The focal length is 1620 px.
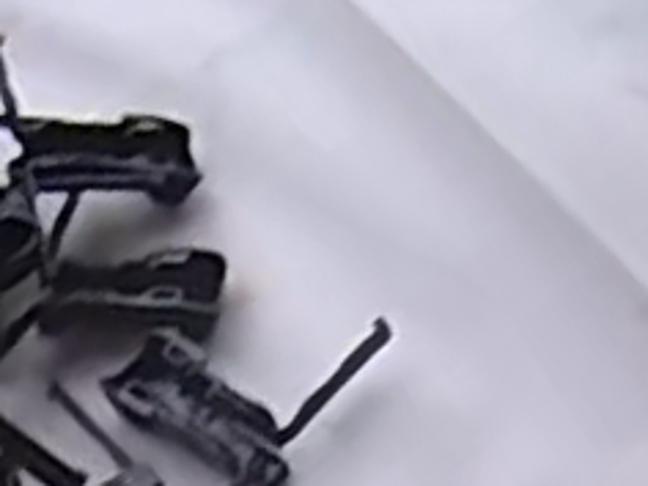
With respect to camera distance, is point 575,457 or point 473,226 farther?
point 473,226

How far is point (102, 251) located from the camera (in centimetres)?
43.8

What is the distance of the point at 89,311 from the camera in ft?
1.33

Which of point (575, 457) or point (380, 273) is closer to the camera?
point (575, 457)

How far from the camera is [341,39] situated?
0.45 metres

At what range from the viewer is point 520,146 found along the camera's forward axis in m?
0.41

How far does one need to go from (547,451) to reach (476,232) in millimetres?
63

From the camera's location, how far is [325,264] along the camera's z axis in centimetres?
41.6

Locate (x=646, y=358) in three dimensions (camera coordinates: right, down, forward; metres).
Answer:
(0.075, 0.027, 0.371)

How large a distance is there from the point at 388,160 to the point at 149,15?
0.326ft

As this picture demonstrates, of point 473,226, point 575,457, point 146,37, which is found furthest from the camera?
point 146,37

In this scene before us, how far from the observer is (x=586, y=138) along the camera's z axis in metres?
0.41

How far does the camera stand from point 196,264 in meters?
0.41

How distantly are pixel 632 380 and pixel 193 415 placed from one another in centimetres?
10.3

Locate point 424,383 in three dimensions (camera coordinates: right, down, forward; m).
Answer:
(0.024, 0.034, 0.389)

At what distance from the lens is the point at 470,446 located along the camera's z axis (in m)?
0.38

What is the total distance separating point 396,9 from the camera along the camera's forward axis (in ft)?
1.48

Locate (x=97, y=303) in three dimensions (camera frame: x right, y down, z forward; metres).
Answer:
(-0.055, 0.015, 0.403)

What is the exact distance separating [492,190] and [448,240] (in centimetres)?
1.7

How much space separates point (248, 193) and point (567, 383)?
4.24 inches

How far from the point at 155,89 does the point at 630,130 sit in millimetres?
137

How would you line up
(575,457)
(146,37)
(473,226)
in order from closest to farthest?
(575,457) → (473,226) → (146,37)

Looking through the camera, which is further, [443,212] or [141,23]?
[141,23]
